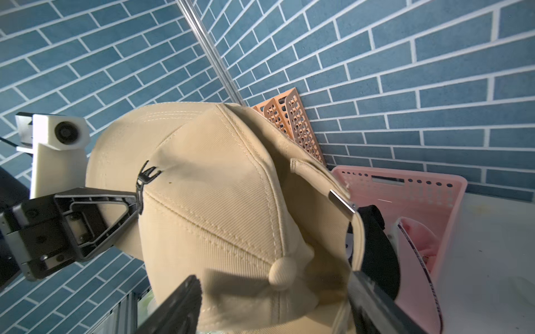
**Up-down offset from the TCP line to the black embroidery at pixel (145,179), per the wrist camera?**
23 millimeters up.

**If the gripper were to line up with the black embroidery at pixel (145,179), would it shift left or right?**
Left.

**Do I correct left or right to get aligned with the pink basket at pixel (422,196)?**
Right.

**Measured only along the gripper's pointing direction, how far away from the fingertips is the black embroidery at pixel (145,179)?**
Roughly 56 millimeters.

**Tell me how far into the scene the pink basket at pixel (422,196) sits, measured from the camera.**
Roughly 391 millimeters.

